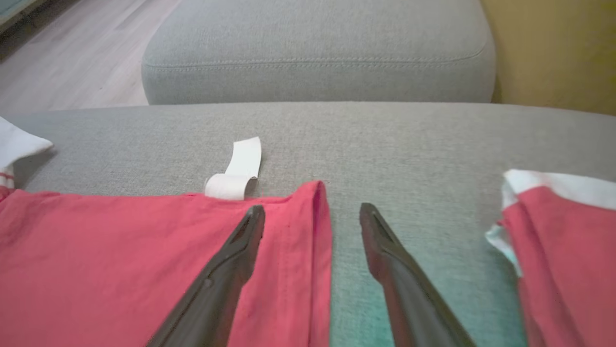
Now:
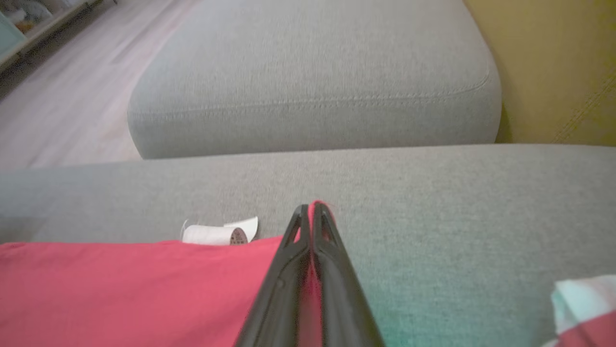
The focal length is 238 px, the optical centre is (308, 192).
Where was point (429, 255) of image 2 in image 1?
[409, 170]
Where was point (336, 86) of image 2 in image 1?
[342, 47]
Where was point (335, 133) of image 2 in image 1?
[338, 92]
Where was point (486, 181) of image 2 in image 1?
[466, 124]
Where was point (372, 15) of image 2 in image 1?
out of view
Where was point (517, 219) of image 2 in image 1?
[487, 150]
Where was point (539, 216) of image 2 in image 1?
[506, 149]
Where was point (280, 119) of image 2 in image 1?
[288, 76]
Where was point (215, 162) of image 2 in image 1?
[228, 104]
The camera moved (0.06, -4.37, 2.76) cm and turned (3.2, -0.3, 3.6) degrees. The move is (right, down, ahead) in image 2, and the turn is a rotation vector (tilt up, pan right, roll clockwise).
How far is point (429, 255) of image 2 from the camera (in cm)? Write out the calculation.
In image 1: (409, 170)
Lens distortion: small
With the camera's turn undone = (409, 170) rotated by (-3.2, 0.3, -3.6) degrees = (409, 177)
Parallax in y = 177 - 255 = -78 px
Pixels from centre = 177 - 192 = -15 px
Depth = (focal length * move down - pixels from centre * move ahead) / parallax = (238 * (-4.37) - (-15) * 2.76) / (-78) = (-1040.06 - (-41.4)) / (-78) = -998.66 / (-78) = 12.8 cm
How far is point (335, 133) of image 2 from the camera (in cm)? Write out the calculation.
In image 1: (338, 92)
Lens distortion: small
With the camera's turn undone = (338, 92) rotated by (-3.2, 0.3, -3.6) degrees = (333, 106)
Parallax in y = 106 - 133 = -27 px
Pixels from centre = 106 - 192 = -86 px
Depth = (focal length * move down - pixels from centre * move ahead) / parallax = (238 * (-4.37) - (-86) * 2.76) / (-27) = (-1040.06 - (-237.36)) / (-27) = -802.7 / (-27) = 29.7 cm
